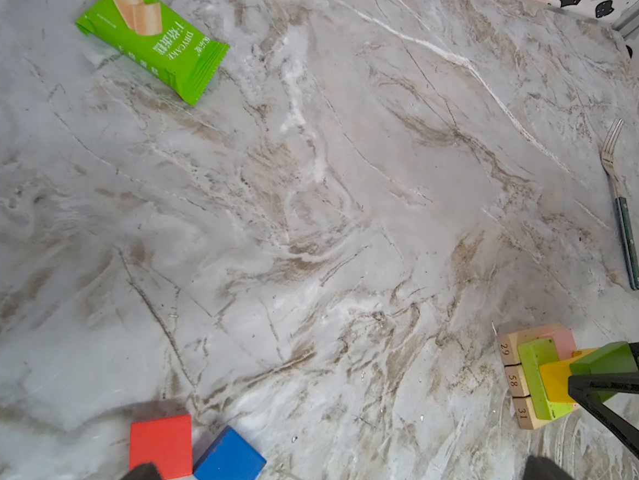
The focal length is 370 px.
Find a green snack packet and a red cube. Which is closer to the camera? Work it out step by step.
Green snack packet: pixel (127, 17), depth ≈ 25.0 cm
Red cube: pixel (160, 439), depth ≈ 20.0 cm
Compare the depths: 20.0 < 25.0
Closer: red cube
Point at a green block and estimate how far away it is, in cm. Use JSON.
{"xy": [535, 352], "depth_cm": 31.6}
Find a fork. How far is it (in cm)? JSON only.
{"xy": [615, 128], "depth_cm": 53.8}
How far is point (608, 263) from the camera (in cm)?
44.8
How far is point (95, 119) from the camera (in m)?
0.24
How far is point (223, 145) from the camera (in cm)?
27.2
